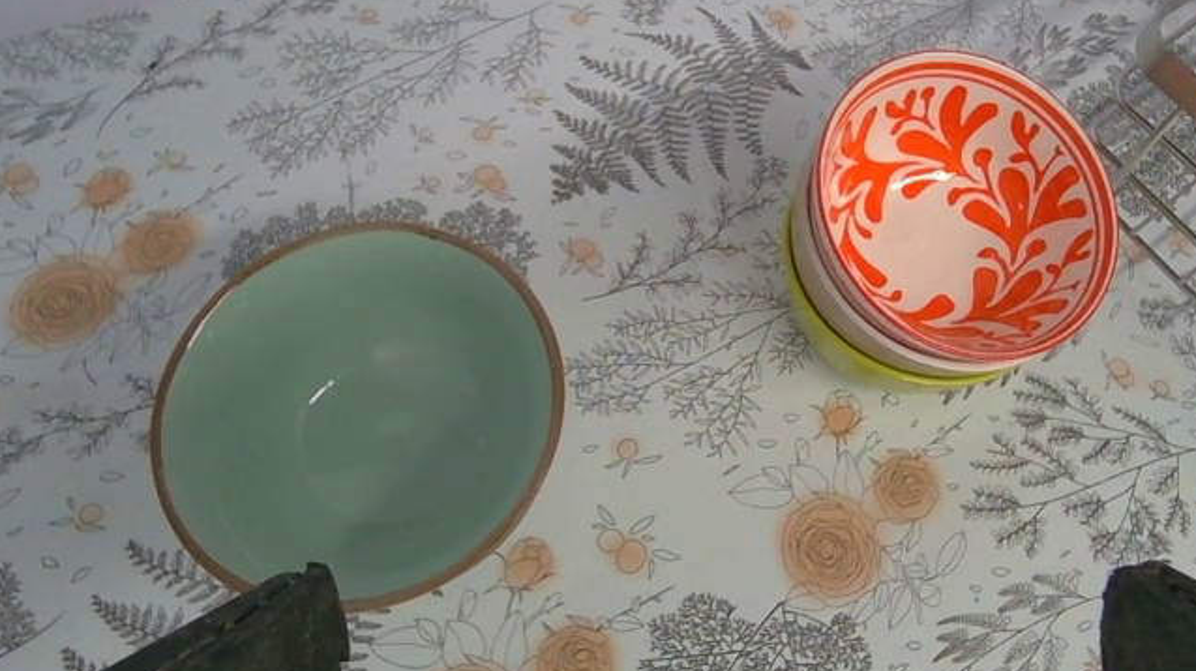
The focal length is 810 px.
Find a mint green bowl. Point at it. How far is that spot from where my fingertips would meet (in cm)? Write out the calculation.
Where the fingertips would meet: pixel (718, 613), depth: about 9.5 cm
Mint green bowl: pixel (358, 405), depth: about 27.9 cm
Forward = object depth - fingertip depth = 27.9 - 9.5 = 18.4 cm
Right of the fingertips: about -12.0 cm
Down from the fingertips: about -0.5 cm
Total distance = sqrt(forward^2 + right^2 + down^2) = sqrt(18.4^2 + (-12.0)^2 + (-0.5)^2) = 22.0 cm
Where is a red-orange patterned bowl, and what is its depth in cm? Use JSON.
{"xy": [960, 192], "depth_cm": 32.9}
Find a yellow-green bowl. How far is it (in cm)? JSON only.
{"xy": [835, 351], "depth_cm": 31.0}
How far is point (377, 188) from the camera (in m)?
0.367
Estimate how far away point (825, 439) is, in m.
0.337
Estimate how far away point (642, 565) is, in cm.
30.7
